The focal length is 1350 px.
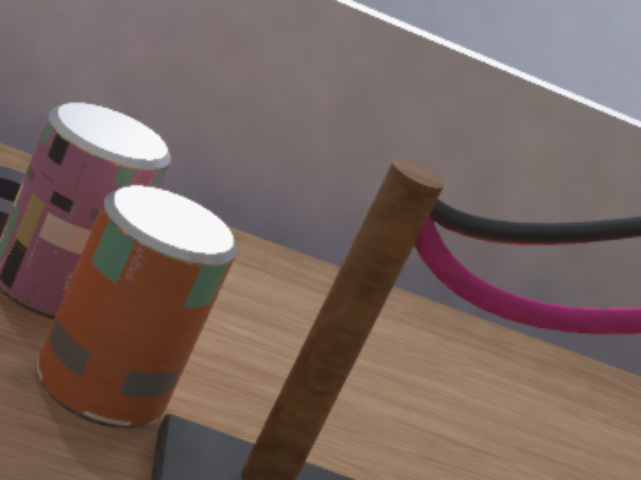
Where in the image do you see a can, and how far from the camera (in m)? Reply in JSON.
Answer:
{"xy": [135, 307], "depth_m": 0.682}

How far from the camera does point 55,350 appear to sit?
0.708 m

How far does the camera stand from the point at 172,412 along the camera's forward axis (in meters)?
0.754

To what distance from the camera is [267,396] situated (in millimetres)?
815

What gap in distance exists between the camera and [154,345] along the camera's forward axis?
27.28 inches

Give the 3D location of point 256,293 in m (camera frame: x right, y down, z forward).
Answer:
(-0.044, 0.037, 0.937)

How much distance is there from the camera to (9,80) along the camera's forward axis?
1.017 metres

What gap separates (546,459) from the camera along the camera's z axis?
0.899 m

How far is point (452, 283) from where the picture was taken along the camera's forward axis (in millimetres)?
653

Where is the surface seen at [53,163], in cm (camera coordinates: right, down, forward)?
(-14.9, -4.3, 75.5)

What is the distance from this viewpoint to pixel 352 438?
0.813 metres
